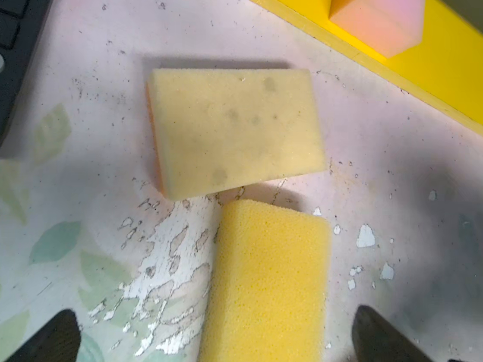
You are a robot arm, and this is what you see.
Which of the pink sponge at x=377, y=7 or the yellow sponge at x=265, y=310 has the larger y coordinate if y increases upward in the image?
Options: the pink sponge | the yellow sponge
the pink sponge
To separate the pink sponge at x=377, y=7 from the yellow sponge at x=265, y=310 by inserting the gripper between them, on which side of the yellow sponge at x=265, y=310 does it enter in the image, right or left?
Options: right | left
right
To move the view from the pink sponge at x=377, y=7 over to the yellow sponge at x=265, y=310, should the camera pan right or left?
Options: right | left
left
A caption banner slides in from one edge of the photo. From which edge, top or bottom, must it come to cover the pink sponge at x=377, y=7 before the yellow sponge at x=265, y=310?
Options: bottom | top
top
